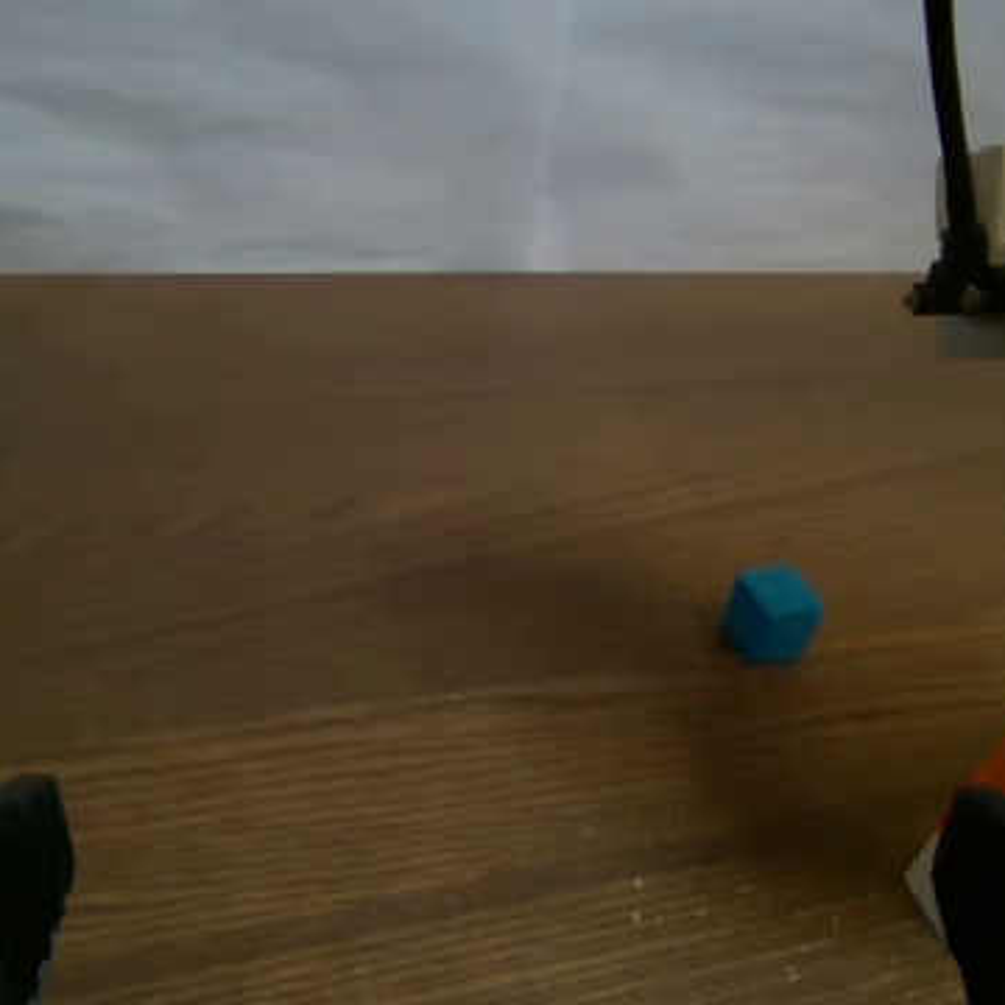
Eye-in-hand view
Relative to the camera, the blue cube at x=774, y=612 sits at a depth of 35 centimeters.
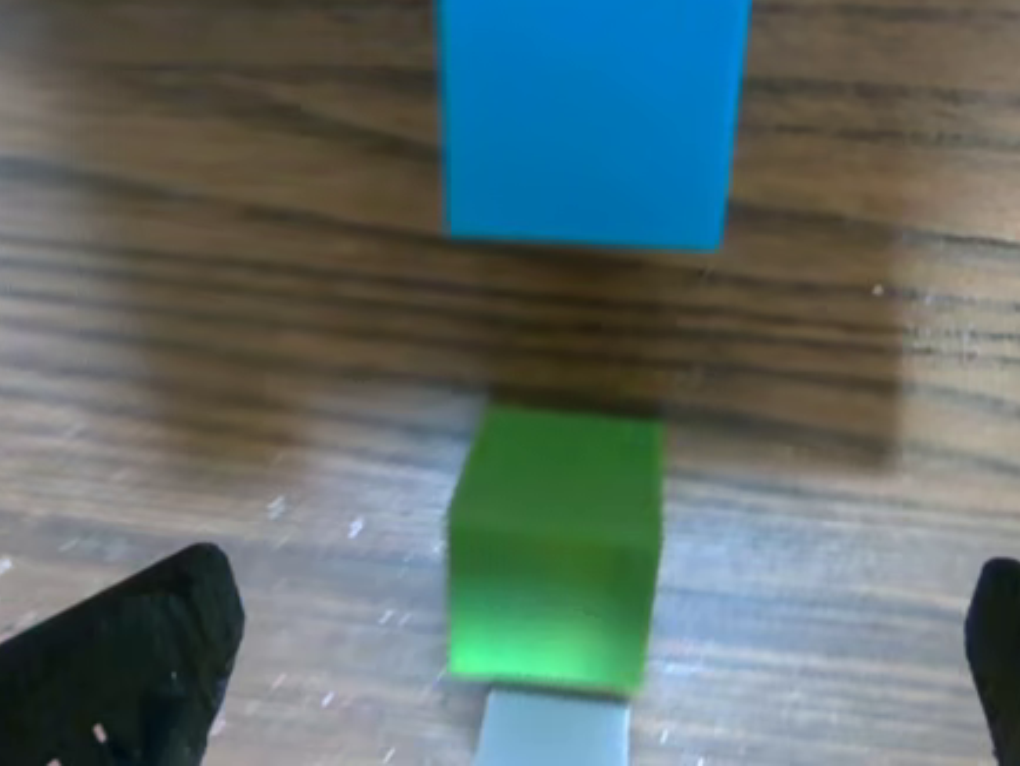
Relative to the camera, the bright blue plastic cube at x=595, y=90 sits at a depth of 7 centimeters.
